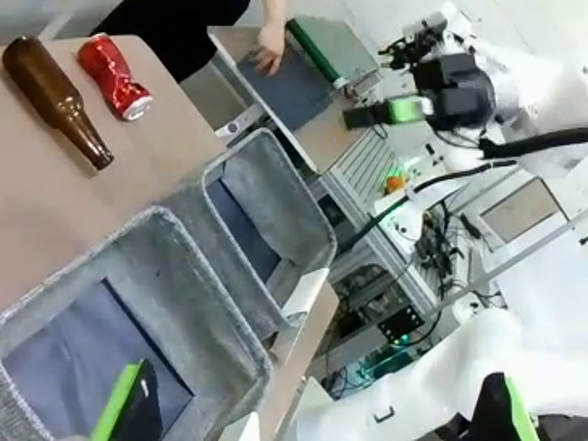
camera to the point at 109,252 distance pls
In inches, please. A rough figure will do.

22 inches.

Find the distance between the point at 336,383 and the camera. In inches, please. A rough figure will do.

71 inches.

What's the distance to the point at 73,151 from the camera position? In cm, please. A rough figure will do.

70 centimetres.

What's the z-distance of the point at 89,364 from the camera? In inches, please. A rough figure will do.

20 inches.

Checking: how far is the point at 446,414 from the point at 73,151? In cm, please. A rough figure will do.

63 centimetres.

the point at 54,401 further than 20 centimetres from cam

Yes.

